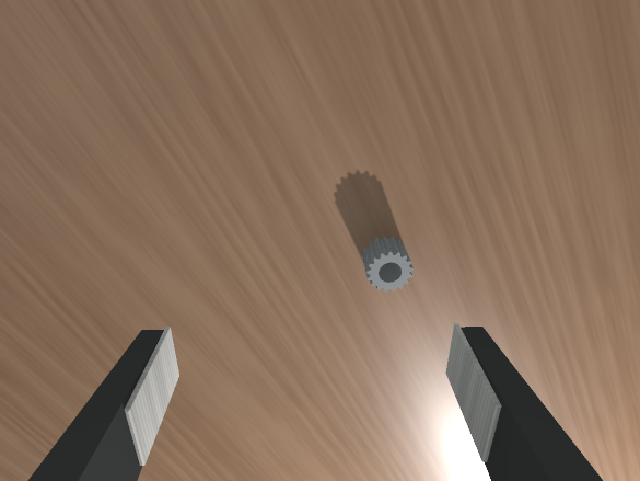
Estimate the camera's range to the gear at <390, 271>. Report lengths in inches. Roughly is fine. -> Around 10 in.
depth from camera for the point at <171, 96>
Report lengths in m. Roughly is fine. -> I'd estimate 0.21 m.
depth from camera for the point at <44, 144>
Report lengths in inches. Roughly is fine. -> 9 in or so.
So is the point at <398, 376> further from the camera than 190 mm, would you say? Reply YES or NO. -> YES
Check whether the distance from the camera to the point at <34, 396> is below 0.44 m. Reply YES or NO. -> YES
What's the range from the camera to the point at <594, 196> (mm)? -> Roughly 241 mm.
